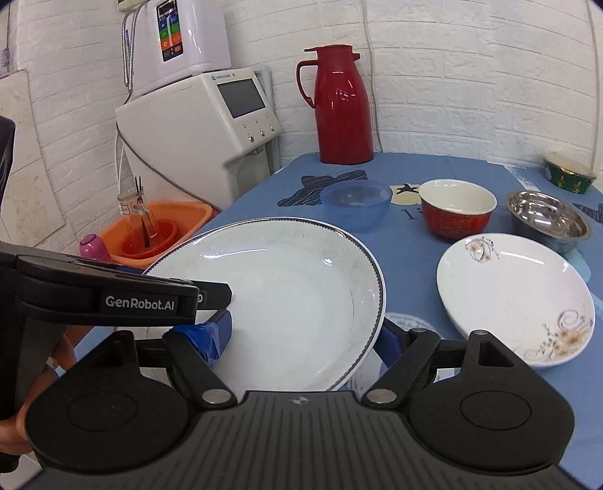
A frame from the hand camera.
Horizontal direction for moving the red thermos jug to the steel bowl seen at <543, 218>? (left/right)
right
Horizontally in the photo, is the path from the red thermos jug to the flower-patterned plate seen at <507, 286> to the right or to the left?
right
versus the red thermos jug, is the flower-patterned plate seen at <507, 286> farther or closer in camera depth?
closer
Compared to the red thermos jug, is the flower-patterned plate seen at <507, 286> down or up on screen?
down
